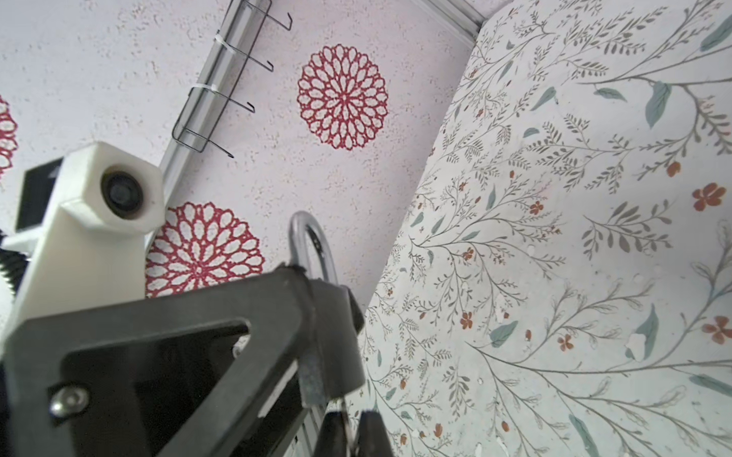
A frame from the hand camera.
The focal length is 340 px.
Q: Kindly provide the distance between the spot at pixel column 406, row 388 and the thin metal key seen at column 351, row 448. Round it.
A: Looks like 35 cm.
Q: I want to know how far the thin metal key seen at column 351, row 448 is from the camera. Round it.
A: The thin metal key seen at column 351, row 448 sits about 8 cm away.
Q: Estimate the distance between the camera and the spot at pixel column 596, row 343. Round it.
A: About 24 cm from the camera.
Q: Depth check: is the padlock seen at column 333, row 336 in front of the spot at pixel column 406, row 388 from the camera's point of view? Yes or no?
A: yes
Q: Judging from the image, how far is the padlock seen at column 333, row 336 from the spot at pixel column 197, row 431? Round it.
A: Roughly 4 cm.
